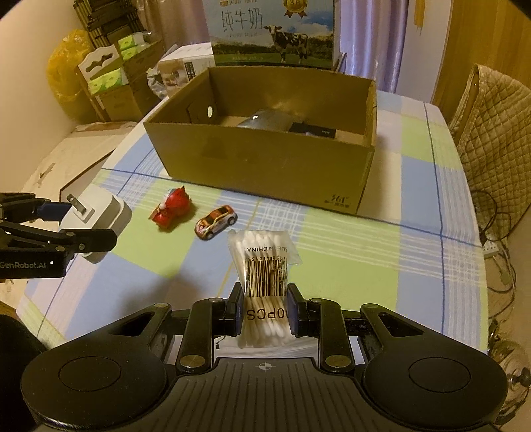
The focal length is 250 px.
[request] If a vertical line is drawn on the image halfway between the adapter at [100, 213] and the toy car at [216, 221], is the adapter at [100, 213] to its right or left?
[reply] left
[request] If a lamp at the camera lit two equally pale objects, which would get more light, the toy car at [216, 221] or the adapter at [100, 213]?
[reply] the adapter
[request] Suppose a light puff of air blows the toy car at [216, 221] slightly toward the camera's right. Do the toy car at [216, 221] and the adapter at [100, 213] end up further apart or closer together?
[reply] further apart
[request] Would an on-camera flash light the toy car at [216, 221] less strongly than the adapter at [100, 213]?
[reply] yes
